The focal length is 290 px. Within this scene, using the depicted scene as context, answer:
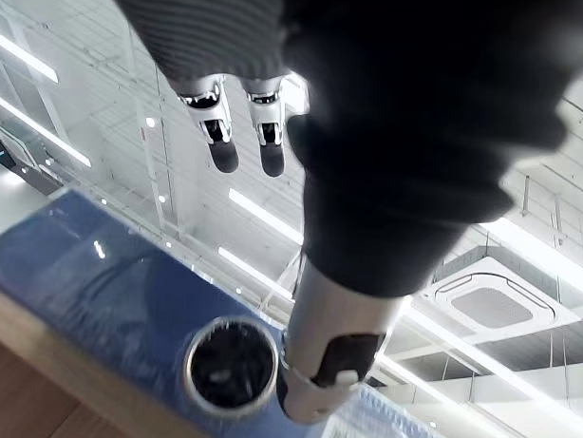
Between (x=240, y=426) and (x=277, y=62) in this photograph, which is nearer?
(x=277, y=62)

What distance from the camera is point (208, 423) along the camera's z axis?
0.379ft

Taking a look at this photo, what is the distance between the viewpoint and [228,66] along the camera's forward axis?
0.248 feet

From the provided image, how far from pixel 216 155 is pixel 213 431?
0.404 ft

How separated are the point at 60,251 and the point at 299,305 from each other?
0.136 metres

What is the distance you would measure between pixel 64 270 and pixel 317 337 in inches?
5.27

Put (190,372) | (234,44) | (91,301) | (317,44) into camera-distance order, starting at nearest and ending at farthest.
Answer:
(317,44) → (234,44) → (190,372) → (91,301)

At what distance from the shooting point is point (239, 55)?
0.230 ft

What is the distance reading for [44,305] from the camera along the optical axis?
13.2cm

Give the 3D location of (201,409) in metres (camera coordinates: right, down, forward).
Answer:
(-0.034, 0.073, 0.111)

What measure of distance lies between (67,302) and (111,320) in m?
0.022

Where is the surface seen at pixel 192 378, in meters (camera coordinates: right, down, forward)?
(-0.038, 0.062, 0.112)

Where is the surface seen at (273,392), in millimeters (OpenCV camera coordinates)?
(-7, 74, 121)

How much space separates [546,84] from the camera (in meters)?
0.036

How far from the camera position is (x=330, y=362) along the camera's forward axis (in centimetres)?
7.4

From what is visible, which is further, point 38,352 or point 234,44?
point 38,352

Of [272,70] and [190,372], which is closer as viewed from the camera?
[272,70]

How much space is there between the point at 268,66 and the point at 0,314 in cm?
15.6

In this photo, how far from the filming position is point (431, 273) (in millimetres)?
58

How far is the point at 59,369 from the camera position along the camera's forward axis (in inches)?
4.93

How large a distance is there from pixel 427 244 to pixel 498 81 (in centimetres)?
2.6

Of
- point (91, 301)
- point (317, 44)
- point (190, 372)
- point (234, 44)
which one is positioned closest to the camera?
point (317, 44)

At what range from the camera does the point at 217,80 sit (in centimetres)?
9.9
